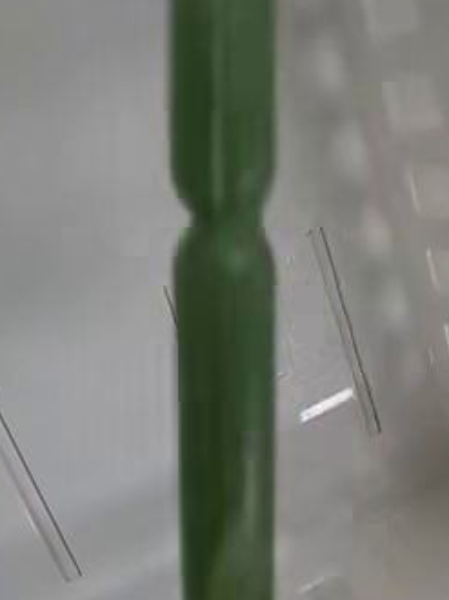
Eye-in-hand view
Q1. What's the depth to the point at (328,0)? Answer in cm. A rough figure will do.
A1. 20 centimetres

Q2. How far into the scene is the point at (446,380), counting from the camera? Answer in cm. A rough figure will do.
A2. 22 centimetres

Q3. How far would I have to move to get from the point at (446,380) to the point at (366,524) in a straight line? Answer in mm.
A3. 56 millimetres

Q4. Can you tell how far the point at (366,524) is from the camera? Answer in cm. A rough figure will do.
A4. 23 centimetres

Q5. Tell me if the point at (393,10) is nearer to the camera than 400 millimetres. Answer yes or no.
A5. yes

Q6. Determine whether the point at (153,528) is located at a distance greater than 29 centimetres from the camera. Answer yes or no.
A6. no

